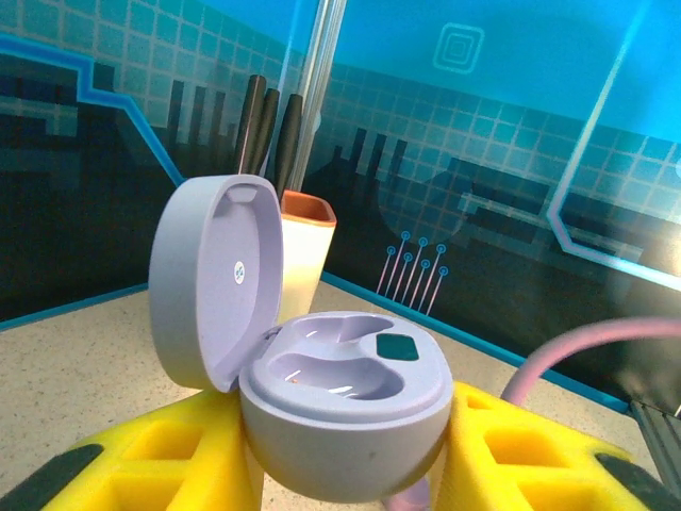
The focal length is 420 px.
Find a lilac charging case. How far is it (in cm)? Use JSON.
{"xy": [336, 372], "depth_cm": 7.6}
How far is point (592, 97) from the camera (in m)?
0.647
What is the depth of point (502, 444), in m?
0.068
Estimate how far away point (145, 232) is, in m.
0.617
